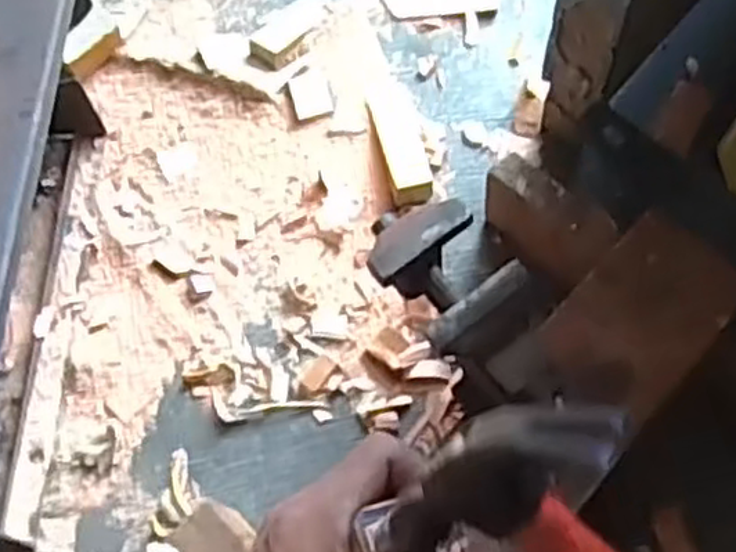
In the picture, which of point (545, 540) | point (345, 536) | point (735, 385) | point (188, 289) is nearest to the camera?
point (545, 540)

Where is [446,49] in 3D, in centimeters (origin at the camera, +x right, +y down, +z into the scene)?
(6.5, -18.9, 72.3)

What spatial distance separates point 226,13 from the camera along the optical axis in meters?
0.742

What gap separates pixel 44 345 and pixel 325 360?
19.7 centimetres

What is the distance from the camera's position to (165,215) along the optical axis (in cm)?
68.3

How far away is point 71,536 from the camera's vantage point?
609 millimetres

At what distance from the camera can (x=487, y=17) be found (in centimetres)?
72.9

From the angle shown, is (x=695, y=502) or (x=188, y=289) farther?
(x=188, y=289)

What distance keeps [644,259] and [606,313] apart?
0.047m

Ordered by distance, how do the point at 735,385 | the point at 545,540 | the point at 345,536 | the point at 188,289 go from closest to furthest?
the point at 545,540
the point at 345,536
the point at 735,385
the point at 188,289

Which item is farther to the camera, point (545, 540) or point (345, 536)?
point (345, 536)

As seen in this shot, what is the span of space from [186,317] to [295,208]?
0.112 meters

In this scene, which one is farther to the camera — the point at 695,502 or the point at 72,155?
the point at 72,155

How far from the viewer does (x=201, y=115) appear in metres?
0.712

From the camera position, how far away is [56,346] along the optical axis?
0.646m

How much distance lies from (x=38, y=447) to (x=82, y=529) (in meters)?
0.061

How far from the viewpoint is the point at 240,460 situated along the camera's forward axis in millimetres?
619

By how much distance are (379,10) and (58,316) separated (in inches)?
13.82

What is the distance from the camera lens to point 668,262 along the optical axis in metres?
0.538

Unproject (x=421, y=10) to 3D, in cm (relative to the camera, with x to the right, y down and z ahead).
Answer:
(4.5, -22.5, 73.4)

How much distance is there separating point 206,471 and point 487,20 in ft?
1.362

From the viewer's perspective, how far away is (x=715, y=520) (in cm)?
58.4

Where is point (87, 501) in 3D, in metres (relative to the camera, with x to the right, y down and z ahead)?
(-0.182, 0.144, 0.615)
